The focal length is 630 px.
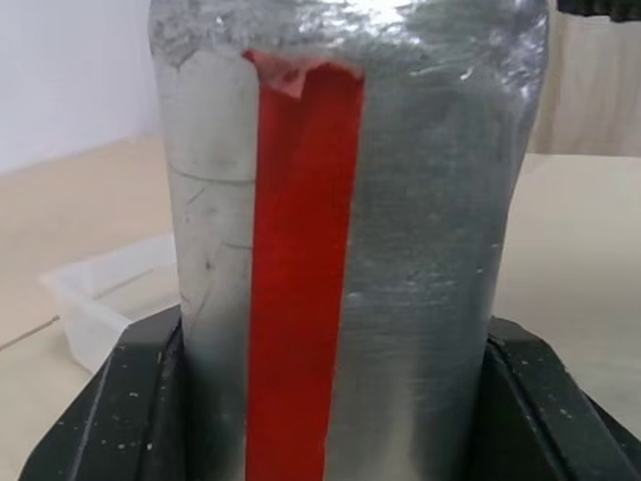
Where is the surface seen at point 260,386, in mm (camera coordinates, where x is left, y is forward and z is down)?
(7, 70, 17)

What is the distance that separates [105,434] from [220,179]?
0.03 metres

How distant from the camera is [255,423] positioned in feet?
0.24

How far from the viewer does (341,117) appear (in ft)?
0.20

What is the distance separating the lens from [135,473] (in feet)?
0.19

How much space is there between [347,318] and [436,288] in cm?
1.0

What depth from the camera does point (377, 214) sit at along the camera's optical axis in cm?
6.4

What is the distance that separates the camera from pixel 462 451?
83 millimetres

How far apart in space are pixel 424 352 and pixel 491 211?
0.056ft

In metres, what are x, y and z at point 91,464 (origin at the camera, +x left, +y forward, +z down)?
(0.023, 0.059, 0.023)

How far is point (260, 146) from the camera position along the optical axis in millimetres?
63

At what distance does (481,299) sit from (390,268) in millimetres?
14

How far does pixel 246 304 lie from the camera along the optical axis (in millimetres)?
68

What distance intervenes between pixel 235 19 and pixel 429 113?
2.1cm

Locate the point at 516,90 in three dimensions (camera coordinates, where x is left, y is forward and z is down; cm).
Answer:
(-2.0, 6.8, -1.5)

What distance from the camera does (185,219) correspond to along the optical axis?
0.07m

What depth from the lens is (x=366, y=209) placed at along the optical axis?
6.4 centimetres
